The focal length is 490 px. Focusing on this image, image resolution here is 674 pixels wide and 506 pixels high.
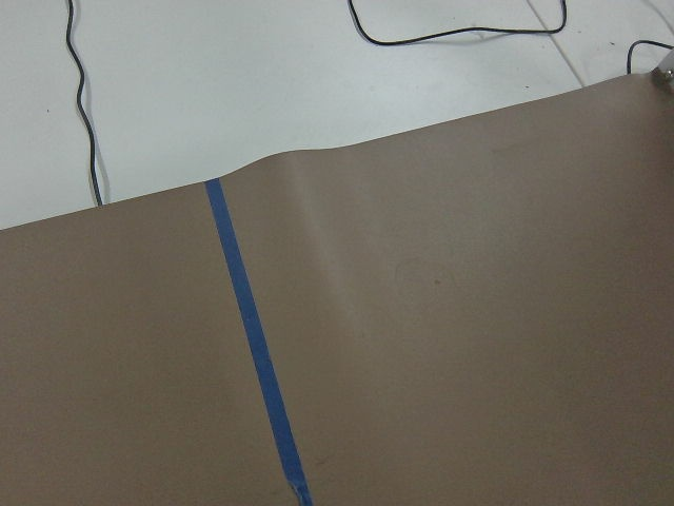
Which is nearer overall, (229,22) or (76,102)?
(76,102)

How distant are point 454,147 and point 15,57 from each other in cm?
45.4

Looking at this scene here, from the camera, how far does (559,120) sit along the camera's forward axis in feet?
1.237

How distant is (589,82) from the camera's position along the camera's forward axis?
53.7 centimetres

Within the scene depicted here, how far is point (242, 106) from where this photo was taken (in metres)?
0.493

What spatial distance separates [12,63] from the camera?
1.619 feet

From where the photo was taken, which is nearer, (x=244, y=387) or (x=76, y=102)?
(x=244, y=387)

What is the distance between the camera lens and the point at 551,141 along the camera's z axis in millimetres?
369

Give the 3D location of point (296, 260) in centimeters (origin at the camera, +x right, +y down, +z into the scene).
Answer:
(-2.7, 0.3, 31.8)

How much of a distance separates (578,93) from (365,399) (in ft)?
0.964

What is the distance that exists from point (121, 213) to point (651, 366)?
1.161 feet

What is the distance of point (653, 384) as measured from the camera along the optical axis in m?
0.301

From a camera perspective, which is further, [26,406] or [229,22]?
[229,22]

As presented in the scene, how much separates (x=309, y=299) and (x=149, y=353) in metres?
0.100

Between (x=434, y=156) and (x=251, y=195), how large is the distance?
5.32 inches

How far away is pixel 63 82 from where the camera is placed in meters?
0.489

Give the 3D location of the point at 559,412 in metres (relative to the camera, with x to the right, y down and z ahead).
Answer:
(0.132, 0.093, 0.291)

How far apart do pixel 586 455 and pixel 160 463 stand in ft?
0.790

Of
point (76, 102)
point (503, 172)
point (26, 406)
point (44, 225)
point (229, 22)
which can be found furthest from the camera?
point (229, 22)

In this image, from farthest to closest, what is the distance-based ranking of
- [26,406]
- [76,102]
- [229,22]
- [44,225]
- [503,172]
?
[229,22], [76,102], [503,172], [44,225], [26,406]

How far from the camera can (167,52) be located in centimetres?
51.4

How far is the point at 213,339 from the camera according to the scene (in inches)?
11.65

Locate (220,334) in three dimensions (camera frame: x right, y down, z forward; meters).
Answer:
(-0.071, 0.048, 0.297)
